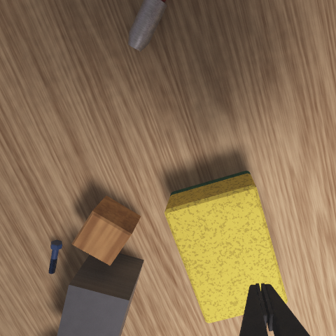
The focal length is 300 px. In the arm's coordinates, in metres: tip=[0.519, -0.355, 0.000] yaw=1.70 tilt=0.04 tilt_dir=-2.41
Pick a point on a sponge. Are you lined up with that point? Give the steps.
Sponge: at (223, 243)
Where the gripper would land: (244, 226)
Error right in the image ≈ -0.015 m
Error up in the image ≈ -0.012 m
Image right, in the arm's axes = (cos(yaw), sin(yaw)) = (cos(1.70), sin(1.70)) = (-0.129, 0.992)
Image up, in the arm's axes = (-sin(yaw), cos(yaw)) = (-0.992, -0.129)
Move = error right · image right + error up · image up = -0.015 · (-0.129, 0.992) + (-0.012) · (-0.992, -0.129) = (0.014, -0.013) m
New position = tip + move = (0.519, -0.355) + (0.014, -0.013) = (0.533, -0.368) m
Distance to move = √(0.014² + (-0.013)²) = 0.019 m
Lined up (within 0.02 m)? 0.019 < 0.02, so yes
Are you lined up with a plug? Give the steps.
Plug: at (146, 23)
Where the gripper would land: (244, 226)
Error right in the image ≈ -0.060 m
Error up in the image ≈ 0.128 m
Image right, in the arm's axes = (cos(yaw), sin(yaw)) = (cos(1.70), sin(1.70)) = (-0.129, 0.992)
Image up, in the arm's axes = (-sin(yaw), cos(yaw)) = (-0.992, -0.129)
Move = error right · image right + error up · image up = -0.060 · (-0.129, 0.992) + 0.128 · (-0.992, -0.129) = (-0.119, -0.076) m
New position = tip + move = (0.519, -0.355) + (-0.119, -0.076) = (0.400, -0.431) m
Distance to move = √((-0.119)² + (-0.076)²) = 0.141 m
Lined up (within 0.02 m)? 0.141 ≥ 0.02, so no
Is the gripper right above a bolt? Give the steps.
Bolt: at (55, 255)
Where the gripper would land: (244, 226)
Error right in the image ≈ -0.147 m
Error up in the image ≈ -0.037 m
Image right, in the arm's axes = (cos(yaw), sin(yaw)) = (cos(1.70), sin(1.70)) = (-0.129, 0.992)
Image up, in the arm's axes = (-sin(yaw), cos(yaw)) = (-0.992, -0.129)
Move = error right · image right + error up · image up = -0.147 · (-0.129, 0.992) + (-0.037) · (-0.992, -0.129) = (0.056, -0.141) m
New position = tip + move = (0.519, -0.355) + (0.056, -0.141) = (0.575, -0.496) m
Distance to move = √(0.056² + (-0.141)²) = 0.152 m
Lined up (within 0.02 m)? 0.152 ≥ 0.02, so no
